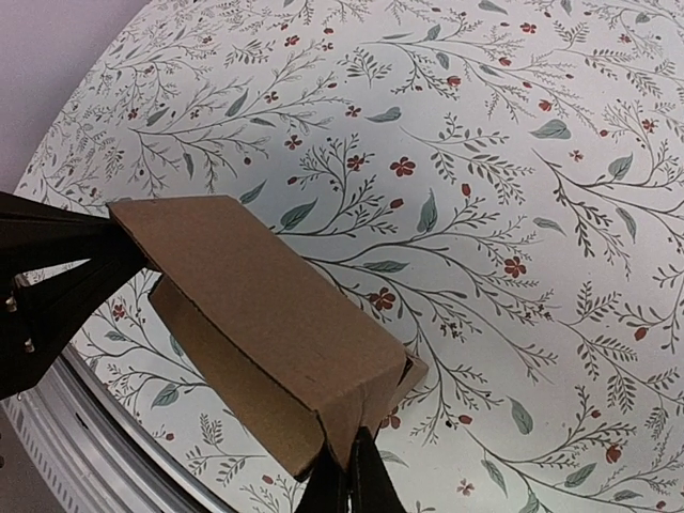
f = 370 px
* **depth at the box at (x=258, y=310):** 0.103m
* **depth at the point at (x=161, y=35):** 0.412m
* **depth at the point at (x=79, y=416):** 0.264m
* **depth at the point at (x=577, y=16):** 0.260m
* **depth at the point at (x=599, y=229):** 0.207m
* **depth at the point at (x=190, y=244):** 0.119m
